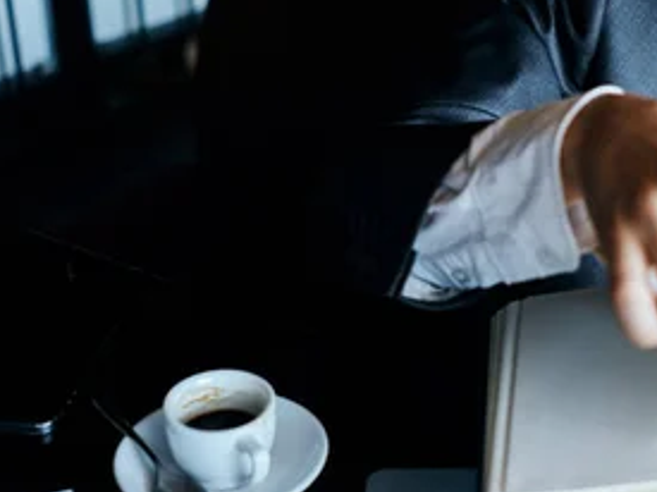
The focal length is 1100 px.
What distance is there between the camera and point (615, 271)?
0.67 metres

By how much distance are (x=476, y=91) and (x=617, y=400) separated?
383 millimetres

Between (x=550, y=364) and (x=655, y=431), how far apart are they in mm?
102

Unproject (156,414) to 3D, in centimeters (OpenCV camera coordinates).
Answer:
(-14, 14, 92)

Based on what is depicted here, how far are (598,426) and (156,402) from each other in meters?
0.39

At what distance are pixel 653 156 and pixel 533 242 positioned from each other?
7.1 inches

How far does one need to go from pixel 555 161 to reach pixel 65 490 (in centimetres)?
44

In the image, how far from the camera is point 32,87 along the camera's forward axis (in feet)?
11.3

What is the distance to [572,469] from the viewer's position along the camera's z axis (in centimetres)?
71

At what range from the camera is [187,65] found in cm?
401

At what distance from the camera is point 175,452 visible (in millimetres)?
830

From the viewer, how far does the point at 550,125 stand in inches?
31.3

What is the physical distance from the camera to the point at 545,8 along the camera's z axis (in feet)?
3.91

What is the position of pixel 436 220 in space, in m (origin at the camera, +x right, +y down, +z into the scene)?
(0.09, -0.02, 0.90)

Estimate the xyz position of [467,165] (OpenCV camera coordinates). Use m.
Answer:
(0.11, -0.06, 0.87)

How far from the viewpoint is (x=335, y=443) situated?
90 cm

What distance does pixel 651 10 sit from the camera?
3.92 feet
